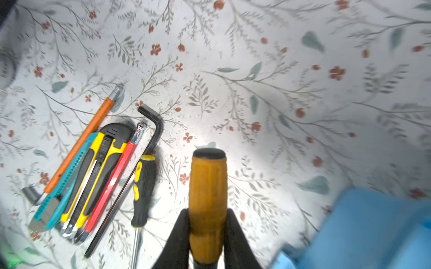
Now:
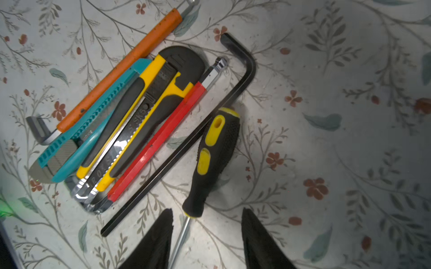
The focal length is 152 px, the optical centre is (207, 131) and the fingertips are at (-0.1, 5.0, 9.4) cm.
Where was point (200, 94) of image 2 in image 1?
[132, 147]
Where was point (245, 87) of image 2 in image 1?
[156, 138]
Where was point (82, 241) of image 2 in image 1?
[74, 267]
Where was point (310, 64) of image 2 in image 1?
[193, 115]
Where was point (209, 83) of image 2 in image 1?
[136, 139]
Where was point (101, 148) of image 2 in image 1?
[74, 198]
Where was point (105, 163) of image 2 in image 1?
[79, 207]
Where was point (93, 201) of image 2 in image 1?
[75, 236]
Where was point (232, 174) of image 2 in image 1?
[161, 194]
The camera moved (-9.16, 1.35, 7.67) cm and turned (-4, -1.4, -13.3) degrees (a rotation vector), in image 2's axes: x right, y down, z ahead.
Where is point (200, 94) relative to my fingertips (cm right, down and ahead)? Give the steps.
In image 1: (132, 147)
Lens distortion: small
Corrected for the turn = (132, 147) rotated by (4, 1.4, 13.3) degrees = (136, 119)
Parallax in x = 136 − 200 = -64 px
Pixels from centre = 136 − 207 = -71 px
Depth = (focal length × move right − pixels from centre × move ahead) ÷ parallax = (152 × (-9.16) − (-71) × 7.67) ÷ (-64) = (-1392.32 − (-544.57)) ÷ (-64) = -847.75 ÷ (-64) = 13.2 cm
Right of the camera ≈ -0.6 cm
Down from the camera ≈ -3.0 cm
From the fingertips = (right, down, depth) − fingertips = (-0.6, -3.0, 13.2) − (-0.1, 5.0, 9.4) = (-0.5, -8.0, 3.8) cm
If I closed now, would that point be between the fingertips? no
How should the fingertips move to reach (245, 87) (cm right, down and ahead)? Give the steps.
In image 1: (156, 138)
Lens distortion: small
Corrected for the turn = (156, 138) rotated by (4, 1.4, 13.3) degrees = (161, 116)
Parallax in x = 161 − 245 = -84 px
Pixels from centre = 161 − 207 = -46 px
Depth = (focal length × move right − pixels from centre × move ahead) ÷ parallax = (152 × (-9.16) − (-46) × 7.67) ÷ (-84) = (-1392.32 − (-352.82)) ÷ (-84) = -1039.5 ÷ (-84) = 12.4 cm
Right of the camera ≈ 3.0 cm
Down from the camera ≈ -3.3 cm
From the fingertips = (right, down, depth) − fingertips = (3.0, -3.3, 12.4) − (-0.1, 5.0, 9.4) = (3.1, -8.3, 3.0) cm
If I closed now, would that point be between the fingertips? no
